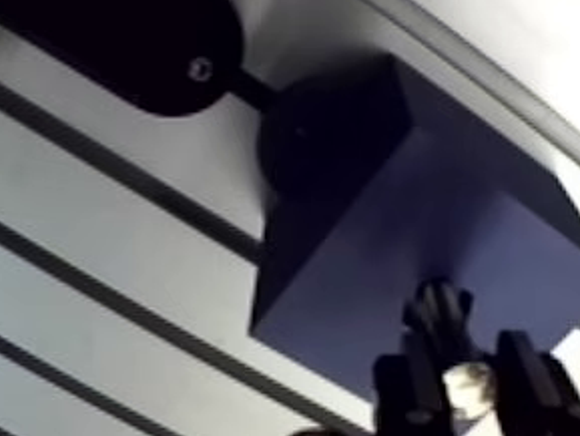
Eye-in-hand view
Input: camera distance: the dark blue block at (x=388, y=183) less than the black oval holder at (x=95, y=5)? Answer yes or no.
Output: Yes
Input: What's the straight distance from the spot at pixel (x=5, y=171) over to the black oval holder at (x=95, y=5)? Give it in centimeters.
Output: 7.7 centimetres
Input: Which lies at a shorter distance from the camera: the spot at pixel (x=261, y=131) or the spot at pixel (x=107, y=332)?
Output: The spot at pixel (x=261, y=131)
Input: Checking: how far is the spot at pixel (x=5, y=171) from my camera right now? Give it in centimeters.
Output: 26.8 centimetres
